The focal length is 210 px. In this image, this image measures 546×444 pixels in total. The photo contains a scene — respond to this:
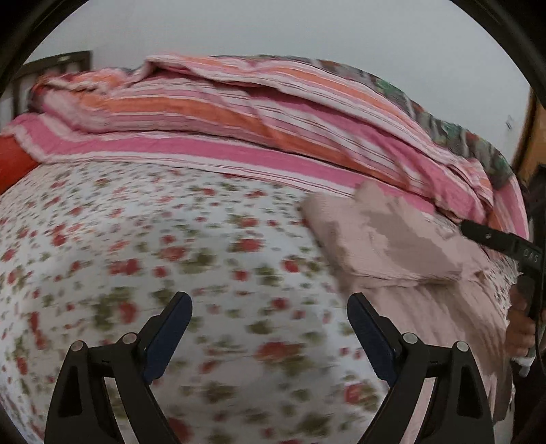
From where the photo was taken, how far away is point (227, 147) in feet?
1.17

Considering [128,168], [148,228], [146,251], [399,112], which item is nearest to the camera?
[146,251]

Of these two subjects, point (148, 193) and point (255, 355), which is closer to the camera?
point (255, 355)

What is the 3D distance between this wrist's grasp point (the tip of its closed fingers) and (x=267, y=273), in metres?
0.05

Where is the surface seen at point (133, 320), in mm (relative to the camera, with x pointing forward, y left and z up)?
(115, 95, -58)

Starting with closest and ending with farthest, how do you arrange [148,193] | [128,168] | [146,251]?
[146,251], [148,193], [128,168]

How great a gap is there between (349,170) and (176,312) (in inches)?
16.78

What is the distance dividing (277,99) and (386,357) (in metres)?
0.40

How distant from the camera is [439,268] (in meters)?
0.22

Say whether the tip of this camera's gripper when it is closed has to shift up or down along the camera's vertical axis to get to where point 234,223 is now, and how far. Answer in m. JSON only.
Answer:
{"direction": "up", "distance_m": 0.050}

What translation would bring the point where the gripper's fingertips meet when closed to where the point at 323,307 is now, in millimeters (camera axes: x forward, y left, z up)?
(33, -45, -24)

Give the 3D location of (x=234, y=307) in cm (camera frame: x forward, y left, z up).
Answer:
(14.7, 2.6, -5.2)

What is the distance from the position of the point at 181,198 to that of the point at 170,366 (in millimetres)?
189

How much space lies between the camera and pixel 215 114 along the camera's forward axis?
32.5 cm

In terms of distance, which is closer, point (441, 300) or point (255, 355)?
point (255, 355)

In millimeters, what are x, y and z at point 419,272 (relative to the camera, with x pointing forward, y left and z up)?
(208, -184, -43)

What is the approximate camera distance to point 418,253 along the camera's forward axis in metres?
0.24

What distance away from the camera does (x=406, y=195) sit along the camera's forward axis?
1.366 feet

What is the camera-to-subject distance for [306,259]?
0.680ft

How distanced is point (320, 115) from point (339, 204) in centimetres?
18.2

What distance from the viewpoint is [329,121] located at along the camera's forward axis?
0.34 meters

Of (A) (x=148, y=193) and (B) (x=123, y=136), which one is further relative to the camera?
(B) (x=123, y=136)

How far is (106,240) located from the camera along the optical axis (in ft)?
0.52

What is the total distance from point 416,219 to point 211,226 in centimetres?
38.2

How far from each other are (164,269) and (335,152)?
14.30 inches

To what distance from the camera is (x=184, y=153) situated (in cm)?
31.9

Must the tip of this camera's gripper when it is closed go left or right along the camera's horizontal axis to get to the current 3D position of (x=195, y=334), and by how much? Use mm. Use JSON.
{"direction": "left", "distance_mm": 49}
